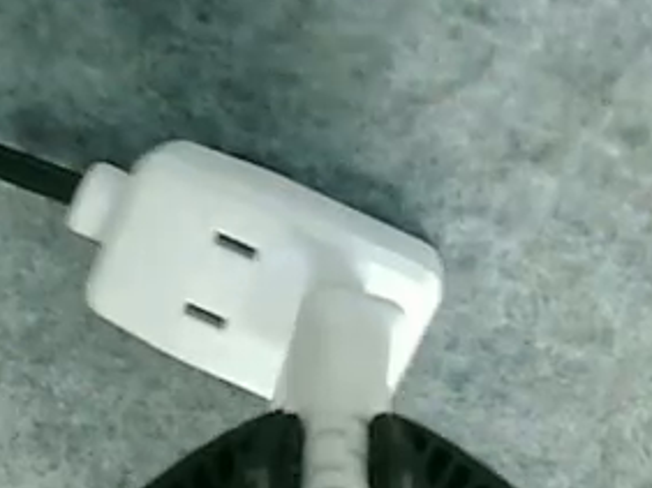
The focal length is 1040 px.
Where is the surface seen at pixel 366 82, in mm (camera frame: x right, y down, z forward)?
(6, -24, 157)

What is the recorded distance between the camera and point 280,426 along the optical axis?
121mm

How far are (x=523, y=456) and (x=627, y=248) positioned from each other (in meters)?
0.040

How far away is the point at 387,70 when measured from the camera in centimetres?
15.6

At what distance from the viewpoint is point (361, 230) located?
0.156 metres

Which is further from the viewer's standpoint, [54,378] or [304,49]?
[54,378]

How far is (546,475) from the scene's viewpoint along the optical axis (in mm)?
173

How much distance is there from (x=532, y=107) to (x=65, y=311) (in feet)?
0.272

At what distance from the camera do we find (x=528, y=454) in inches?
6.78

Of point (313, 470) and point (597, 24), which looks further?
point (597, 24)

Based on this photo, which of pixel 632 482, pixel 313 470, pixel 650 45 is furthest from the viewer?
pixel 632 482

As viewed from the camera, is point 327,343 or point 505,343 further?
point 505,343

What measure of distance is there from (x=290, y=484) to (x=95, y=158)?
0.072 meters

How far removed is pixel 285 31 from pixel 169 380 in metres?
0.062

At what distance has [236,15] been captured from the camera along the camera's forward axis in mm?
157

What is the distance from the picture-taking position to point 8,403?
18.2 cm

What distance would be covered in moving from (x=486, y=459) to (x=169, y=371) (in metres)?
0.055

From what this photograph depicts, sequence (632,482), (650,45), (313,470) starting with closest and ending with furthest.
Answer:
(313,470) < (650,45) < (632,482)

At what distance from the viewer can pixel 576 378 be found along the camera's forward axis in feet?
0.548

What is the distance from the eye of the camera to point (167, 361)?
0.176m

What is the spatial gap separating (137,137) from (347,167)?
0.033 meters

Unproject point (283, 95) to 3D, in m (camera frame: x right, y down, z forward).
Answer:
(-0.006, -0.023, 0.160)

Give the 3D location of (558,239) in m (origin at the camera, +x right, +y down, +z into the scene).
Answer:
(0.036, -0.001, 0.160)
